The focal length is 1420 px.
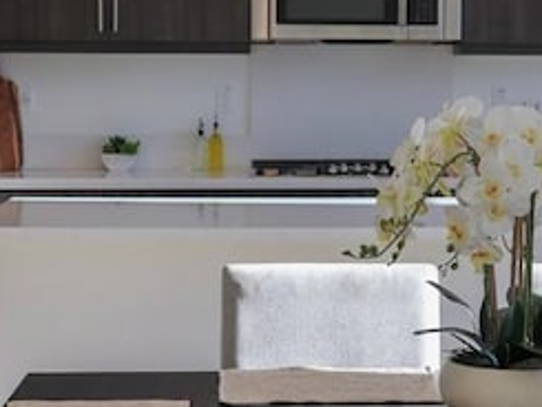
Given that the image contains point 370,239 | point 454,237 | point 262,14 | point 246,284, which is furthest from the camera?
point 262,14

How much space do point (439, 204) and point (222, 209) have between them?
0.59m

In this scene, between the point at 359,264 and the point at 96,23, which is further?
the point at 96,23

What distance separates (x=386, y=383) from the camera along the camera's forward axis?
246cm

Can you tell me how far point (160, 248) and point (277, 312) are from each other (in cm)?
94

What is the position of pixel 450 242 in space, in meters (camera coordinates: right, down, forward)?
(0.26, 0.06, 2.05)

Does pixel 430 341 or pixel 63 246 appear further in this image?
pixel 63 246

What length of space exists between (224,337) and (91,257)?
0.94m

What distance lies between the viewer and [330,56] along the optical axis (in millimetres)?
6013

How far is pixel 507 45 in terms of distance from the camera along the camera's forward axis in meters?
5.73

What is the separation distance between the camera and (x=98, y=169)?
610 cm

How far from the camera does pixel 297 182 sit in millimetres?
5587

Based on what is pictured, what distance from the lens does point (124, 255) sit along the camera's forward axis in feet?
12.0

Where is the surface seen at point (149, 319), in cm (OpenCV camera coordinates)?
(-31, 30, 368)

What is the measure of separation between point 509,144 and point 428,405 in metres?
0.55

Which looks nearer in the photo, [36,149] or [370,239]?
[370,239]

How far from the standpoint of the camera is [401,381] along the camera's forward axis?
2.48 metres

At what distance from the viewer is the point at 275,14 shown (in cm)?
569

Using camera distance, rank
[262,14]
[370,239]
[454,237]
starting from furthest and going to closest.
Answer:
1. [262,14]
2. [370,239]
3. [454,237]

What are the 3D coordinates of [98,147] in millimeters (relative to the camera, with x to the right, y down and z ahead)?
(-733, -241, 6115)

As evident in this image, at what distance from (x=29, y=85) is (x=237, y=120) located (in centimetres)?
89

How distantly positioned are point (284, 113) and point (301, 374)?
11.8 feet

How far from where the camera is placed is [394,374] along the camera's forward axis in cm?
253
